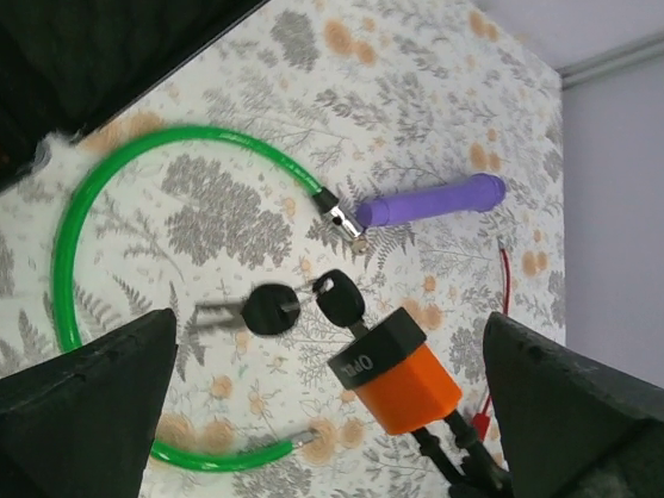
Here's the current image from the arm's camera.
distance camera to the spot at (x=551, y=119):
85.9 centimetres
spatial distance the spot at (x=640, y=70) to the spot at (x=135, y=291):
85.1 centimetres
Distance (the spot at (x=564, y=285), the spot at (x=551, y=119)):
27.8 centimetres
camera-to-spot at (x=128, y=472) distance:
11.4 centimetres
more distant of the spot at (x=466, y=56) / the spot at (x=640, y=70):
the spot at (x=640, y=70)
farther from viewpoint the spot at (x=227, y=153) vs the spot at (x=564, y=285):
the spot at (x=564, y=285)
